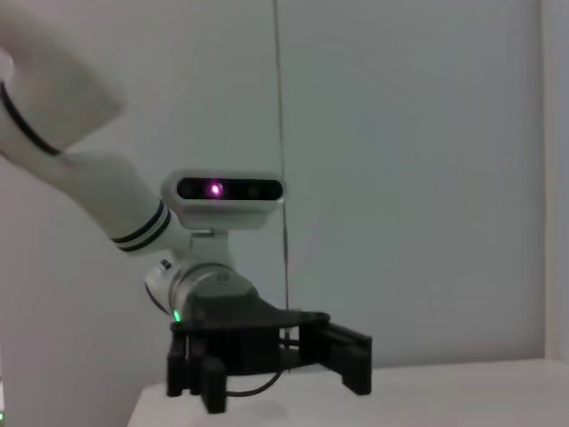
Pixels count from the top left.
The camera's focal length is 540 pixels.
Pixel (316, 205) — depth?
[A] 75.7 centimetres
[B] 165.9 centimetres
[A] 75.7 centimetres
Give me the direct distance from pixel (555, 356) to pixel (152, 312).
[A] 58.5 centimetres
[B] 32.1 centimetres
[A] 58.5 centimetres
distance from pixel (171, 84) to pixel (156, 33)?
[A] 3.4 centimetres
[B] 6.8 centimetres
[B] 6.8 centimetres
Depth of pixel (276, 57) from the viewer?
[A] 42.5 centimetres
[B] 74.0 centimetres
[B] 74.0 centimetres
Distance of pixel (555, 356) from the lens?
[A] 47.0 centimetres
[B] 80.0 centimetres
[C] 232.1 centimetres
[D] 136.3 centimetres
[B] 80.0 centimetres
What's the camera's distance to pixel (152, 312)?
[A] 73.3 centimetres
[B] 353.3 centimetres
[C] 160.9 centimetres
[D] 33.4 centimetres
[A] 73.3 centimetres
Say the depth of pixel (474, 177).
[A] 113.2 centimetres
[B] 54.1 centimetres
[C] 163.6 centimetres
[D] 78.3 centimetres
[D] 78.3 centimetres
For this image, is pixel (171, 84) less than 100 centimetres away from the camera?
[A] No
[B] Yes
[B] Yes
